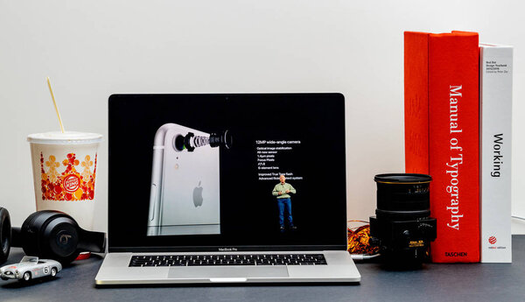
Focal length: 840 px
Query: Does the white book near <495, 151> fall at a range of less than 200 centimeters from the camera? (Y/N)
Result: Y
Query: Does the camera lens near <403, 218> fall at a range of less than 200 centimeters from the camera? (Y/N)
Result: Y
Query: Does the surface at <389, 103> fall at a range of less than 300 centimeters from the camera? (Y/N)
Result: Y
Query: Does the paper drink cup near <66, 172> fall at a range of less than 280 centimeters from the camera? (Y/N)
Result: Y
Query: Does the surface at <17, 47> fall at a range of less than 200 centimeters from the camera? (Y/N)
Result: Y
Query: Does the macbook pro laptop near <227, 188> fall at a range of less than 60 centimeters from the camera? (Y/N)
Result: N
